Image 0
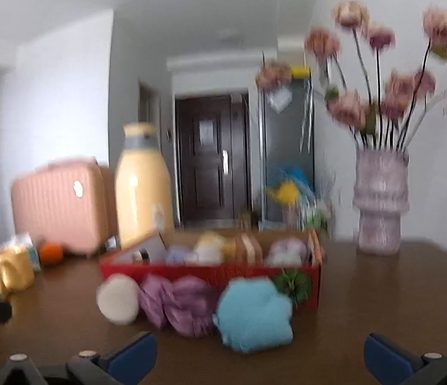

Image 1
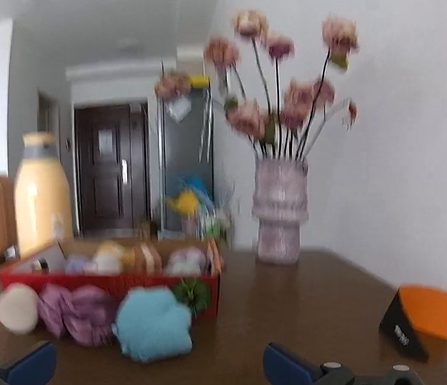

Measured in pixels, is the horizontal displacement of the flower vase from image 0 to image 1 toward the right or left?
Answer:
left
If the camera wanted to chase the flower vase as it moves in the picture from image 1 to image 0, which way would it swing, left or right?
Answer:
right
